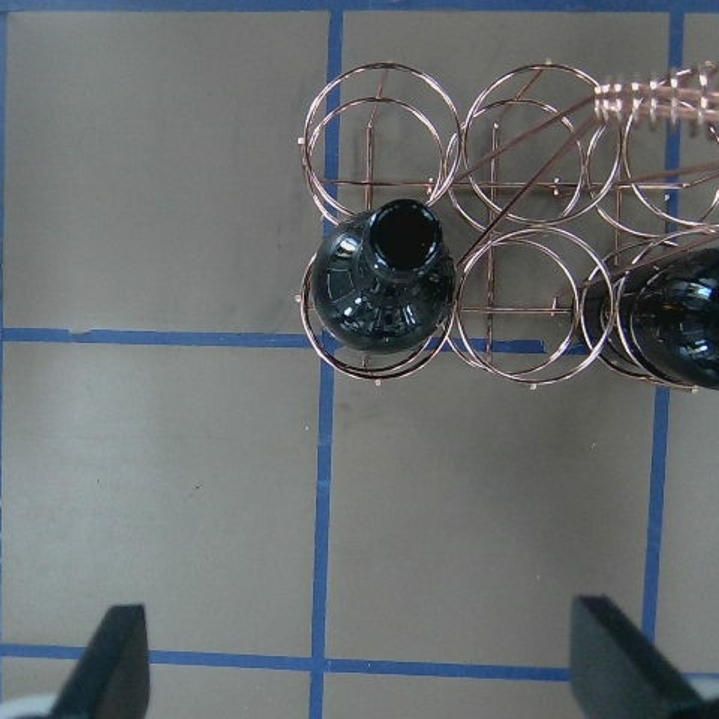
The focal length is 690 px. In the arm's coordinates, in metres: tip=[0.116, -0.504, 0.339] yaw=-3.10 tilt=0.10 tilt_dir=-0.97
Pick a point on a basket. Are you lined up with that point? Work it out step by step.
Basket: at (689, 98)
Going straight down, the gripper lands at: (347, 437)
Error right in the image ~ 0.085 m
Error up in the image ~ 0.123 m
Image right, in the arm's axes = (cos(yaw), sin(yaw)) = (cos(-3.10), sin(-3.10)) = (-0.999, -0.042)
Image up, in the arm's axes = (-sin(yaw), cos(yaw)) = (0.042, -0.999)
Move = error right * image right + error up * image up = 0.085 * (-0.999, -0.042) + 0.123 * (0.042, -0.999) = (-0.080, -0.126) m
New position = tip + move = (0.116, -0.504) + (-0.080, -0.126) = (0.036, -0.630) m
Length of the move = sqrt((-0.080)**2 + (-0.126)**2) = 0.149 m
Lined up (within 0.02 m)? 0.149 >= 0.02, so no
